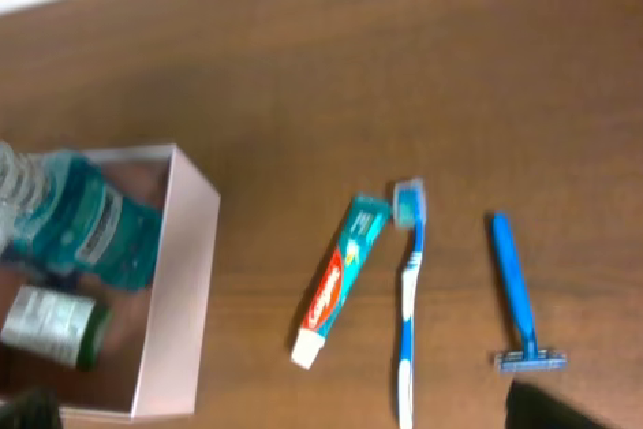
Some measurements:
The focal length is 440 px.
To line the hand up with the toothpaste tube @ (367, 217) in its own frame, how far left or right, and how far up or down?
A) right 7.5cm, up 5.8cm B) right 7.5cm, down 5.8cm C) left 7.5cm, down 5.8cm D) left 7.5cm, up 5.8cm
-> B) right 7.5cm, down 5.8cm
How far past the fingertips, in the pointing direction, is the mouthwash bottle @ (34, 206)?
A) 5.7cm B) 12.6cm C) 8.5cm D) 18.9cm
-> D) 18.9cm
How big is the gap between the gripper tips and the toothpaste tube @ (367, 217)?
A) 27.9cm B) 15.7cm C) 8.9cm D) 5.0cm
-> A) 27.9cm
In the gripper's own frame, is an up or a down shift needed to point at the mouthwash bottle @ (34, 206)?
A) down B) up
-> A) down
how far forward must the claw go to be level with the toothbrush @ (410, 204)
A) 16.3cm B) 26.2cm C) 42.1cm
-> B) 26.2cm
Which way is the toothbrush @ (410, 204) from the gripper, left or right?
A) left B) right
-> B) right
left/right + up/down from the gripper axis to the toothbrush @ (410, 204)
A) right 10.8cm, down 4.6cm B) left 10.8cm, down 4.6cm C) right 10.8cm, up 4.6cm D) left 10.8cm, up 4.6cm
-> A) right 10.8cm, down 4.6cm
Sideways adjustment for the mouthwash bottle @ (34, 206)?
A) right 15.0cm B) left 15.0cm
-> B) left 15.0cm
